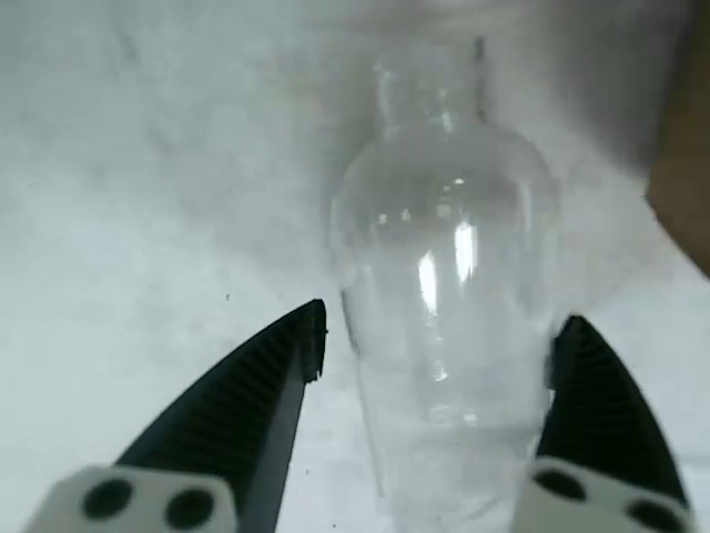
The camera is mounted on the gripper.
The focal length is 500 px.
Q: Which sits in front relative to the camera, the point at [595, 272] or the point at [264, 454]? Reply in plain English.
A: The point at [264, 454].
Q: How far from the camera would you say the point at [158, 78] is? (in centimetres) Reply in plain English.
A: Estimated at 12.1cm.
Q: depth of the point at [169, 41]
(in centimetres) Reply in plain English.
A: The camera is 11.5cm from the point at [169, 41].
